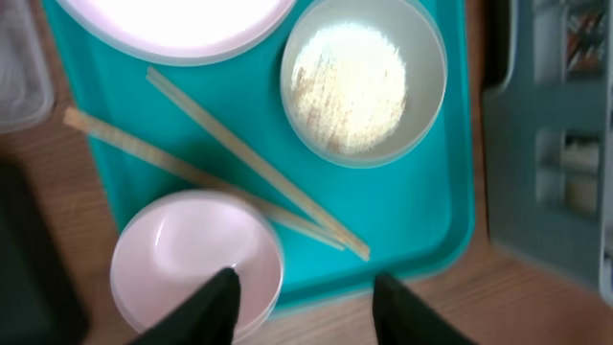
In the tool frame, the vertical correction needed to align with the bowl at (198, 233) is 3.4in down.
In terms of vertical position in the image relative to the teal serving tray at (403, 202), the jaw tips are further down.
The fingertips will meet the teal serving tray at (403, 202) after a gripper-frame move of 3.6in to the right, 3.2in down and 7.1in forward.
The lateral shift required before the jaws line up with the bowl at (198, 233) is 3.5in to the left.
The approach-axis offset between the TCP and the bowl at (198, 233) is 5.5in.
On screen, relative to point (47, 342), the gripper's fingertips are higher.
